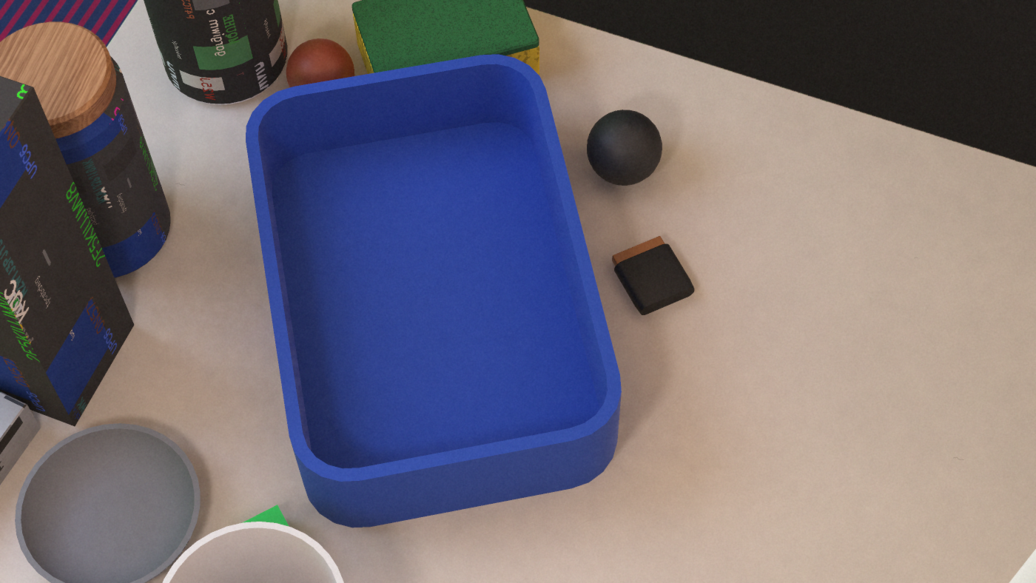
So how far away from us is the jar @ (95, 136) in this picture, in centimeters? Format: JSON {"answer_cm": 85.8}
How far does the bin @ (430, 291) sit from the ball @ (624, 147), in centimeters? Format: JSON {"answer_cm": 13.4}
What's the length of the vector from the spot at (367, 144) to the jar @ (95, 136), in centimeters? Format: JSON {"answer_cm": 19.2}
